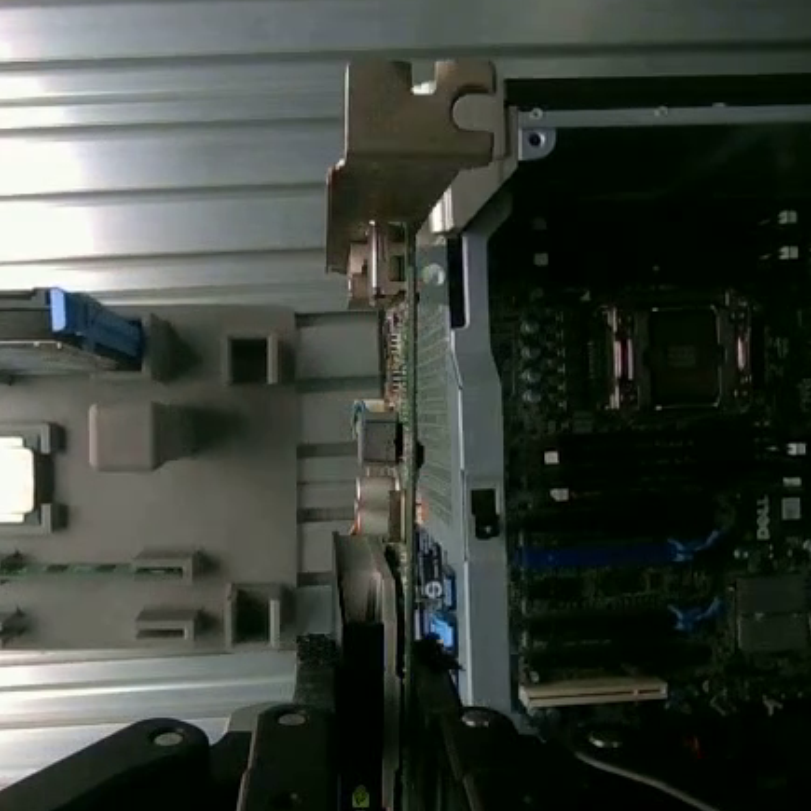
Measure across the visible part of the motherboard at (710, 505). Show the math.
Real size ≈ 30.6 cm
Endpoints: (710, 204), (710, 709)
Size in the image = 709 - 204 = 505 px
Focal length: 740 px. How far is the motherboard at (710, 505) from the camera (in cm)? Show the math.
Distance from the camera = focal length * real size / size in the image = 740 * 30.6 / 505 = 44.8 cm
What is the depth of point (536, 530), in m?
0.438
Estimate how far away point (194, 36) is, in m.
0.448
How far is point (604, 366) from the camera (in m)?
0.439
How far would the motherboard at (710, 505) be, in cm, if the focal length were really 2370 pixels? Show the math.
Distance from the camera = focal length * real size / size in the image = 2370 * 30.6 / 505 = 143.6 cm
